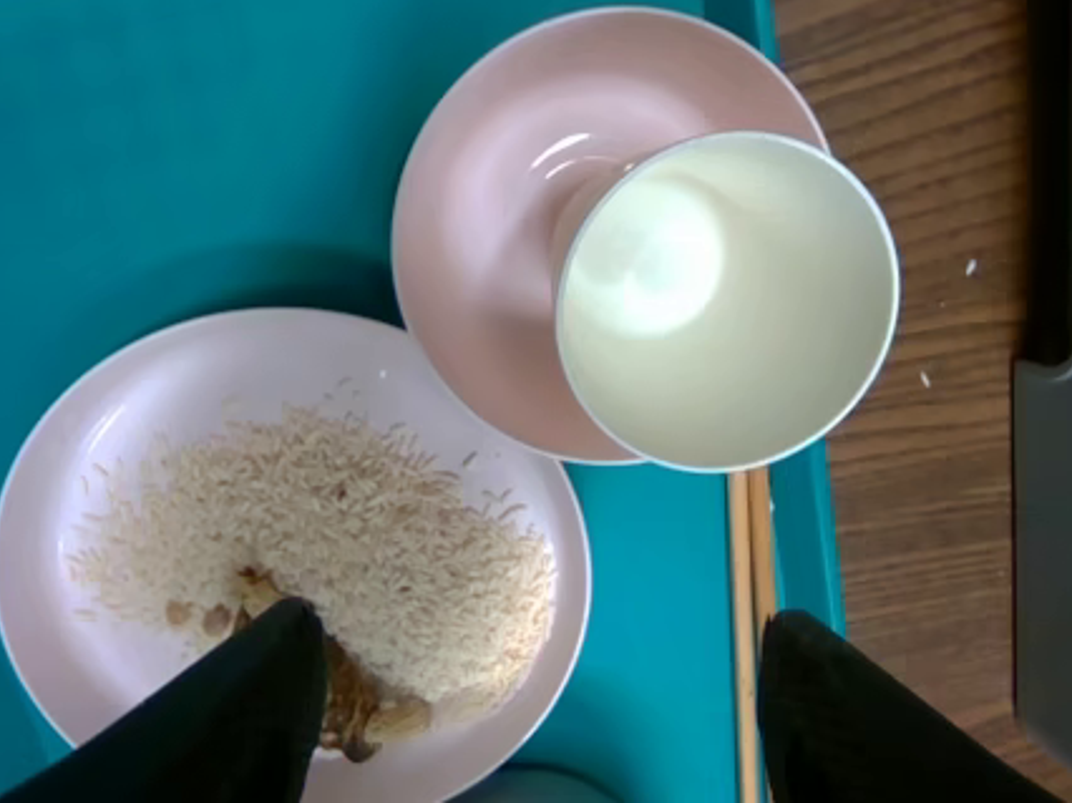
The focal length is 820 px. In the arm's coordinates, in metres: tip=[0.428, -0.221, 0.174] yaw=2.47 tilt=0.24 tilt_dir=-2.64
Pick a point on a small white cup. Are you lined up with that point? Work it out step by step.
Small white cup: at (725, 247)
Spot straight below the gripper: (494, 359)
Offset right in the image: about 0.070 m
Offset up in the image: about 0.029 m
Image right, in the arm's axes = (cos(yaw), sin(yaw)) = (cos(2.47), sin(2.47)) = (-0.783, 0.622)
Image up, in the arm's axes = (-sin(yaw), cos(yaw)) = (-0.622, -0.783)
Move = offset right * image right + offset up * image up = 0.070 * (-0.783, 0.622) + 0.029 * (-0.622, -0.783) = (-0.073, 0.021) m
Goal = tip + move = (0.428, -0.221) + (-0.073, 0.021) = (0.355, -0.200) m
Length of the move = sqrt((-0.073)^2 + 0.021^2) = 0.076 m
Lined up (within 0.02 m)? 0.076 >= 0.02, so no
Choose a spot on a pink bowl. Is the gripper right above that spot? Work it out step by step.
Pink bowl: at (620, 81)
Spot straight below the gripper: (494, 359)
Offset right in the image: about 0.035 m
Offset up in the image: about 0.075 m
Image right, in the arm's axes = (cos(yaw), sin(yaw)) = (cos(2.47), sin(2.47)) = (-0.783, 0.622)
Image up, in the arm's axes = (-sin(yaw), cos(yaw)) = (-0.622, -0.783)
Move = offset right * image right + offset up * image up = 0.035 * (-0.783, 0.622) + 0.075 * (-0.622, -0.783) = (-0.074, -0.037) m
Goal = tip + move = (0.428, -0.221) + (-0.074, -0.037) = (0.354, -0.258) m
Length of the move = sqrt((-0.074)^2 + (-0.037)^2) = 0.083 m
Lined up (within 0.02 m)? 0.083 >= 0.02, so no
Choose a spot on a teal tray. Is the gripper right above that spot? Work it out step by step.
Teal tray: at (86, 96)
Spot straight below the gripper: (494, 359)
Offset right in the image: about -0.117 m
Offset up in the image: about 0.070 m
Image right, in the arm's axes = (cos(yaw), sin(yaw)) = (cos(2.47), sin(2.47)) = (-0.783, 0.622)
Image up, in the arm's axes = (-sin(yaw), cos(yaw)) = (-0.622, -0.783)
Move = offset right * image right + offset up * image up = -0.117 * (-0.783, 0.622) + 0.070 * (-0.622, -0.783) = (0.048, -0.128) m
Goal = tip + move = (0.428, -0.221) + (0.048, -0.128) = (0.476, -0.349) m
Length of the move = sqrt(0.048^2 + (-0.128)^2) = 0.137 m
Lined up (within 0.02 m)? 0.137 >= 0.02, so no
